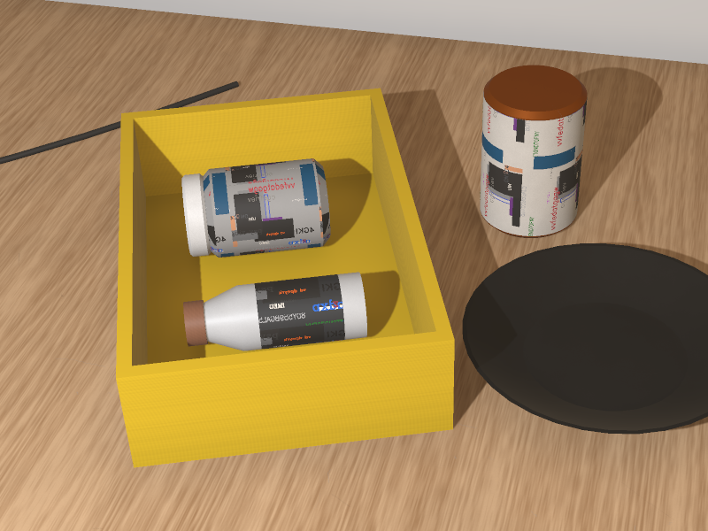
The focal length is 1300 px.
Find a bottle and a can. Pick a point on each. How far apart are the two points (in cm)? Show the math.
Bottle: at (280, 313), depth ≈ 85.2 cm
Can: at (532, 150), depth ≈ 92.0 cm
Offset in the image plane ≈ 20.8 cm
Depth offset = 92.0 − 85.2 = 6.8 cm
Distance = √(offset in the image plane² + depth offset²) = √(20.8² + 6.8²) = 21.9 cm
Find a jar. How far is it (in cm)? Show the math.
Position in the image: (257, 208)
Edge pixels: (185, 216), (328, 201)
Apparent size = √((328 − 185)² + (216 − 201)²) = 144 px
Actual size ≈ 10.2 cm
Depth = focal length × actual size / apparent size = 1300 × 10.2 / 144 = 92.1 cm
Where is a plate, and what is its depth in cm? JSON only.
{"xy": [595, 337], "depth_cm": 87.6}
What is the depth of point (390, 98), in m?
1.140
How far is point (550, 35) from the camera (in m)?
1.193
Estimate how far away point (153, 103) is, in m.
1.147
